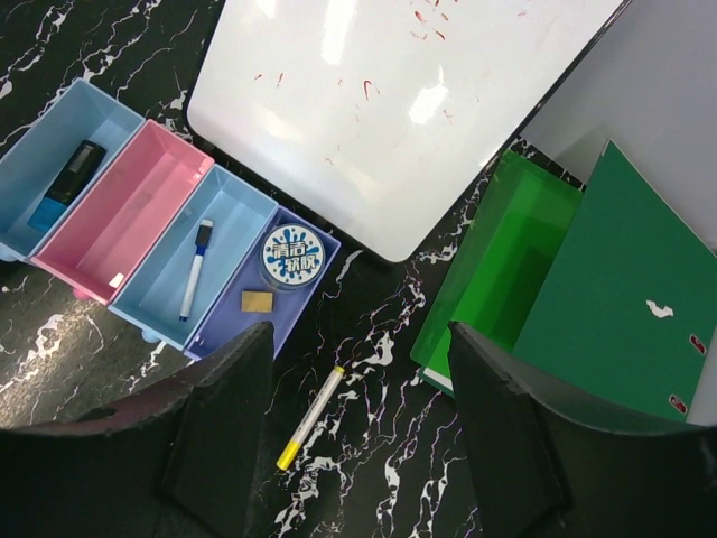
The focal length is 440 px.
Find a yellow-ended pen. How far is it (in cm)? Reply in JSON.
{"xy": [299, 436], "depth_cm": 47.0}
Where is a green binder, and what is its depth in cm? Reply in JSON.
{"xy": [621, 322], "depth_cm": 47.0}
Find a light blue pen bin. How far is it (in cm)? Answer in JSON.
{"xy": [85, 112], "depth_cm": 44.2}
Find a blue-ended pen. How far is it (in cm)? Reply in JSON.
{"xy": [205, 226], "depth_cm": 47.1}
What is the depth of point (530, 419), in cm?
7.6
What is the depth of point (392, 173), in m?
0.452
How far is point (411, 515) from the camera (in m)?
0.494
